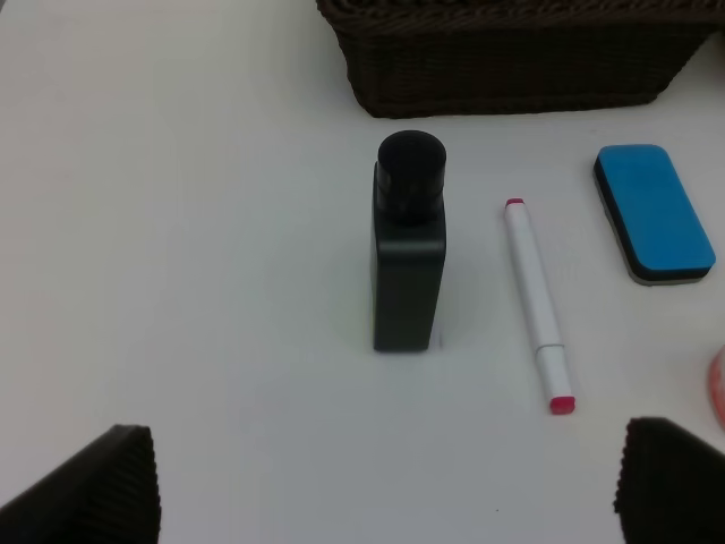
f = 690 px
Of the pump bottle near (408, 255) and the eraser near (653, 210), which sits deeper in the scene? the eraser
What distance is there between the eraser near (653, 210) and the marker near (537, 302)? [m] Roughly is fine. 0.11 m
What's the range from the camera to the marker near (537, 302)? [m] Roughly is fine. 0.42 m
